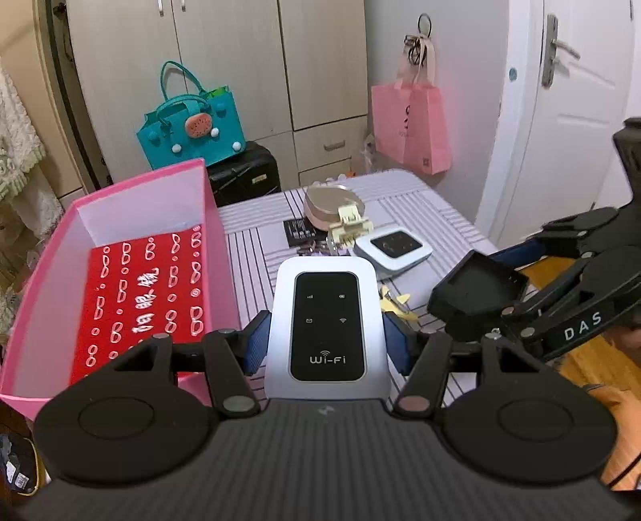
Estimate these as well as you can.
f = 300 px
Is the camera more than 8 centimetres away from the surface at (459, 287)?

yep

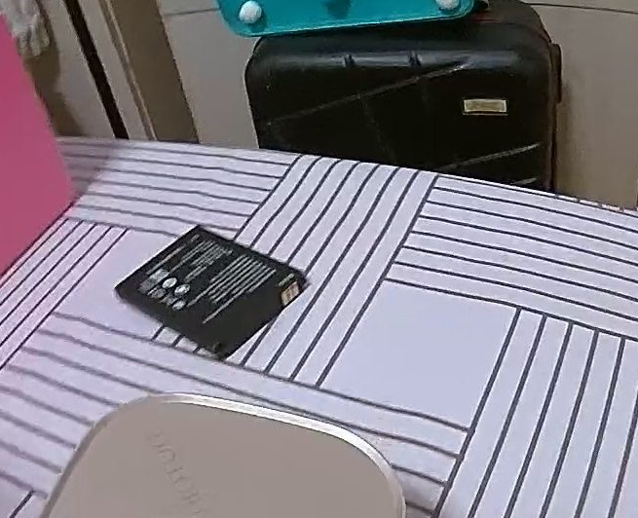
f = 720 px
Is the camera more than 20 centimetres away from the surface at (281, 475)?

nope

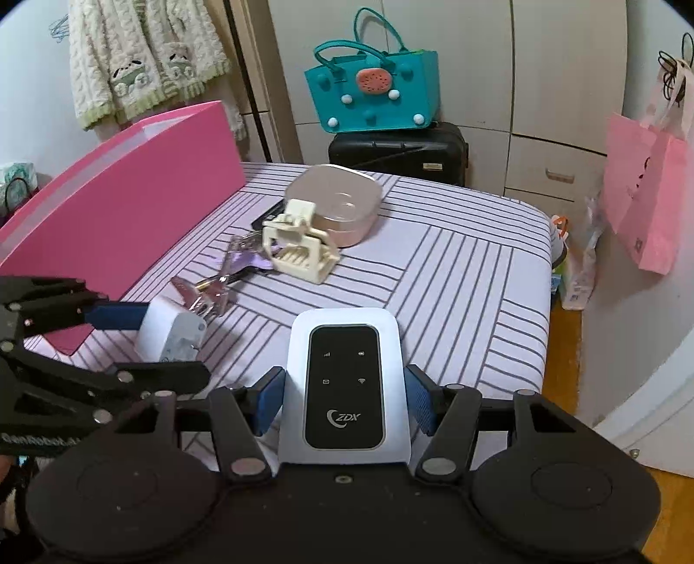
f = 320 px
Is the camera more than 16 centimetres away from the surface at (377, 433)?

nope

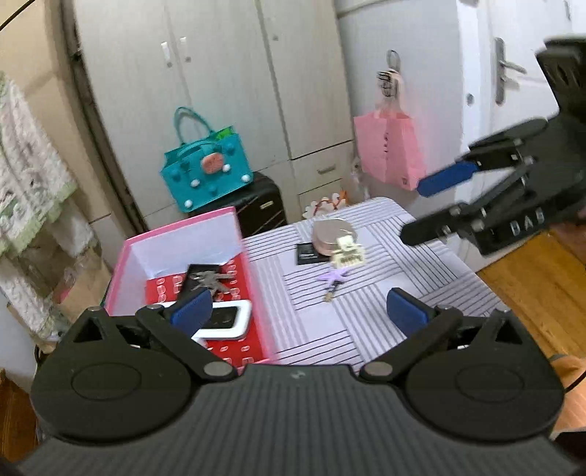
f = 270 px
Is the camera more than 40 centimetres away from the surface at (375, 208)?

yep

